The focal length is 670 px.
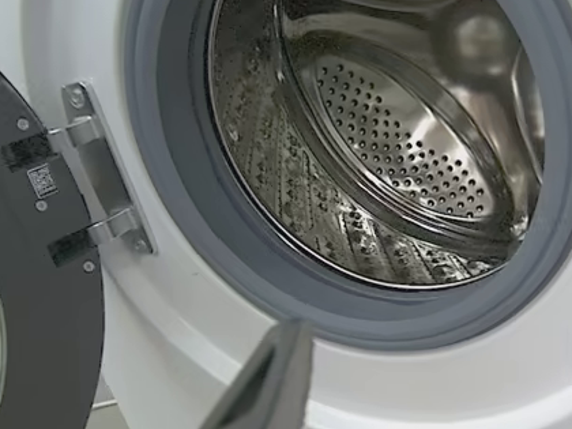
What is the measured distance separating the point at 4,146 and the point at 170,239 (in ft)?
0.435

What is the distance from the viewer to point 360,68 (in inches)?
33.16

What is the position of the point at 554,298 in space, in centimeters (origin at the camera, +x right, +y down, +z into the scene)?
(17.8, 5.5, 42.6)

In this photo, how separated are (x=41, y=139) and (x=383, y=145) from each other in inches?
17.00

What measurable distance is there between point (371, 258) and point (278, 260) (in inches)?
8.42

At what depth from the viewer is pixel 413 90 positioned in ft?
2.687

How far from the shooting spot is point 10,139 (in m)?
0.526

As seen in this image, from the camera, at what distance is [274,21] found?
85.5cm

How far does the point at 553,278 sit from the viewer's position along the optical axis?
426mm

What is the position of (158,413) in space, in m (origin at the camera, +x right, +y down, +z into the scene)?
(-0.122, 0.191, 0.663)

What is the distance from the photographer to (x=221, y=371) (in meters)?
0.600

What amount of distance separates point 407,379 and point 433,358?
0.033 meters

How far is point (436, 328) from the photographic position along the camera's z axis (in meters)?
0.482

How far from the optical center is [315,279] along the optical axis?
0.576 meters

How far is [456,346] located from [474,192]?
38.1cm

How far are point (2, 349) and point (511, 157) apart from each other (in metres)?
0.564

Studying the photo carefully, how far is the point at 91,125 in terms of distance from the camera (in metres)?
0.562

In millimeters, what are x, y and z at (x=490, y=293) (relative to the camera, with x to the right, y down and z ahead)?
(139, 53, 447)
